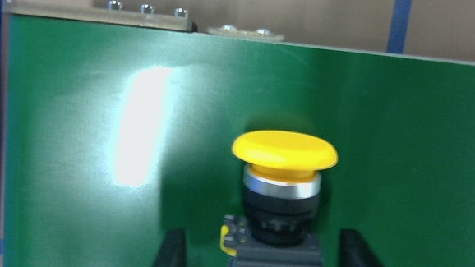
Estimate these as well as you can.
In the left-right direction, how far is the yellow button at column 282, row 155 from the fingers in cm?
right: 0.5 centimeters

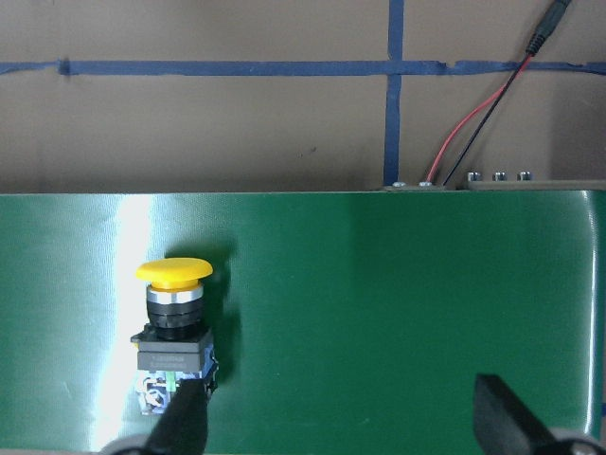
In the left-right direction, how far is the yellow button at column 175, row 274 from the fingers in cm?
left: 8.0 centimeters

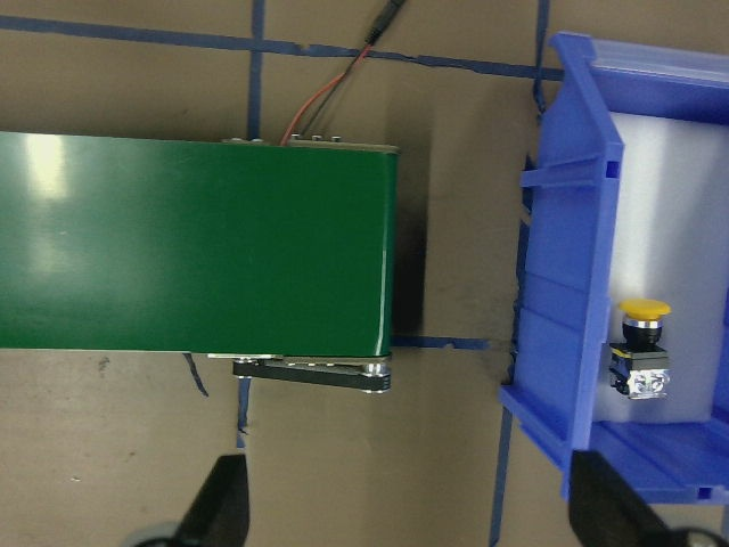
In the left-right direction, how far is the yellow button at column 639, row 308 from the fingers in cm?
right: 21.0 centimeters

